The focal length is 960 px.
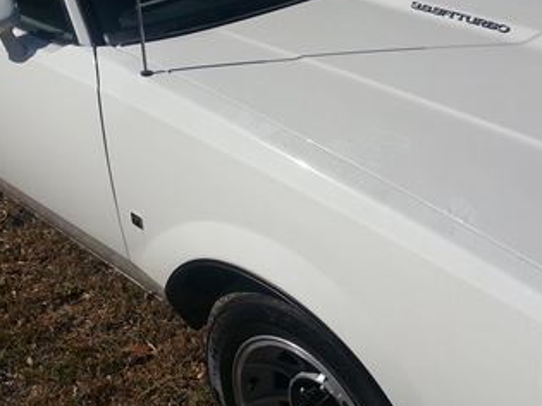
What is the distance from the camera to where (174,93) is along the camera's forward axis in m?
2.39

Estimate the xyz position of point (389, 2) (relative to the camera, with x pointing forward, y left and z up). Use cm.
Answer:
(277, -35, 59)

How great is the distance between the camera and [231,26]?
2.70 meters

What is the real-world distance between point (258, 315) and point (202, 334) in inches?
40.6

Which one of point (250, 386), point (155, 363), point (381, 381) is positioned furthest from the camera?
point (155, 363)

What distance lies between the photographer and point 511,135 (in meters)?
2.07

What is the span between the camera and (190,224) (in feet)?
7.86

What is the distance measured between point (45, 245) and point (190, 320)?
4.89ft

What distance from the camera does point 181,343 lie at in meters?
3.28

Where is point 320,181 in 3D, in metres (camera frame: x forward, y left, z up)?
(2.02, -0.11, 0.05)

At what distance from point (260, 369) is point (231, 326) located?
0.14 m

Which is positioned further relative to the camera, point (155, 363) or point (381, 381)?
point (155, 363)

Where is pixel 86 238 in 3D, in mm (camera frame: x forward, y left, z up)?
(2984, 566, -107)

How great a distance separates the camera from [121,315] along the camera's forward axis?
3.47 meters

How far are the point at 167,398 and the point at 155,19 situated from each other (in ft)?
3.87

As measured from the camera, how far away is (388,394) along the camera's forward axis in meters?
1.97

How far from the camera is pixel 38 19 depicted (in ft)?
9.39

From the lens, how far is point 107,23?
2.68m

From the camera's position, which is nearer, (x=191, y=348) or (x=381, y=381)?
(x=381, y=381)

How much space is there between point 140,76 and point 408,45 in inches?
28.0

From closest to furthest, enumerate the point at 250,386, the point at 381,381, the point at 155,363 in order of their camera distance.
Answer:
the point at 381,381
the point at 250,386
the point at 155,363

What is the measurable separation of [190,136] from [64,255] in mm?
1731
